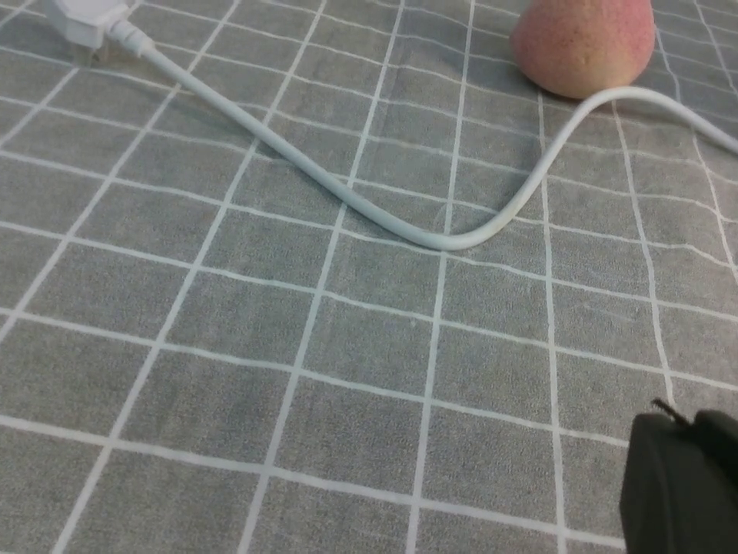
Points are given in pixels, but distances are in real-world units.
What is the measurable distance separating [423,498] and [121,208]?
0.519 ft

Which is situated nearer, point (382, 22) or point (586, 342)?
point (586, 342)

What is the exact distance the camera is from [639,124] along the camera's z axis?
1.350 feet

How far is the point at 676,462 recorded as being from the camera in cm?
9.4

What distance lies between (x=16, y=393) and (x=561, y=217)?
0.247m

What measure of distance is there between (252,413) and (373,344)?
0.054m

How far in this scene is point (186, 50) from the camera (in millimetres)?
363

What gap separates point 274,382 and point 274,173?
113 millimetres

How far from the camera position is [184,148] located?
0.310 metres

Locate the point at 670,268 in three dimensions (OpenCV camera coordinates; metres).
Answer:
(0.146, -0.004, 0.329)

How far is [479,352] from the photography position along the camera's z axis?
266 millimetres

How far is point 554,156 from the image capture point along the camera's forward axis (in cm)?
36.8

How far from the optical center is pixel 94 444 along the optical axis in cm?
20.5

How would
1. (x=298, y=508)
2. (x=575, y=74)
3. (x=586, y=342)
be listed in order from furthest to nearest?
(x=575, y=74)
(x=586, y=342)
(x=298, y=508)

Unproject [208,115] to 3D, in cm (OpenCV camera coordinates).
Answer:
(-7.4, -7.5, 33.1)

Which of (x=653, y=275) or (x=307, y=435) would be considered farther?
(x=653, y=275)

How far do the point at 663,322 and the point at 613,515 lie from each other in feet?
0.360

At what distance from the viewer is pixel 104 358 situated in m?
0.226

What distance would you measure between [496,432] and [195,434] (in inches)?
3.98

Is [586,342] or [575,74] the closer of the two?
[586,342]

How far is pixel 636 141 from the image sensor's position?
1.313ft

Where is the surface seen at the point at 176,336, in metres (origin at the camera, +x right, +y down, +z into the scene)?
(-0.065, 0.020, 0.238)

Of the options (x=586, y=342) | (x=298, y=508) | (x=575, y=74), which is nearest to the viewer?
(x=298, y=508)
